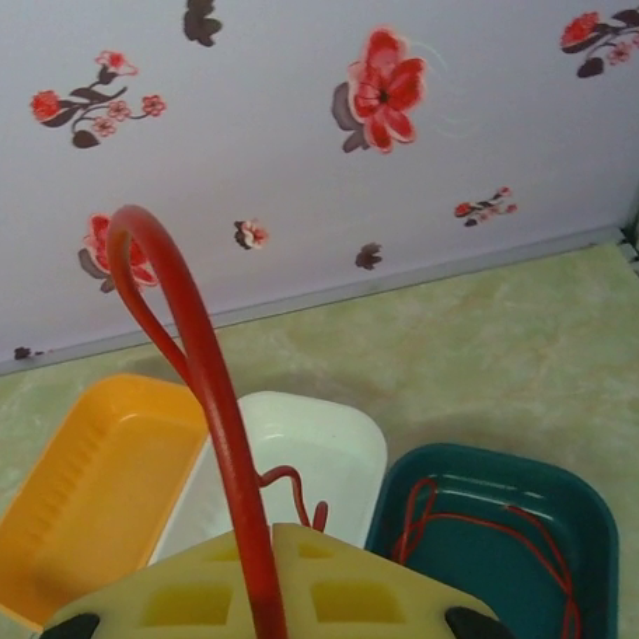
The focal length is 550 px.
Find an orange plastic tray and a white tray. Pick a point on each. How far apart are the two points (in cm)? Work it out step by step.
Orange plastic tray: at (81, 526), depth ≈ 55.3 cm
White tray: at (328, 440), depth ≈ 53.3 cm
Offset in the image plane ≈ 26.5 cm
Depth offset = 55.3 − 53.3 = 2.0 cm
Distance = √(offset in the image plane² + depth offset²) = √(26.5² + 2.0²) = 26.6 cm
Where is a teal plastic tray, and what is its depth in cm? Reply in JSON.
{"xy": [477, 559], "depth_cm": 44.2}
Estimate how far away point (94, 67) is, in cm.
47.5
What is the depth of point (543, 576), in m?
0.421
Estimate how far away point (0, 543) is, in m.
0.505
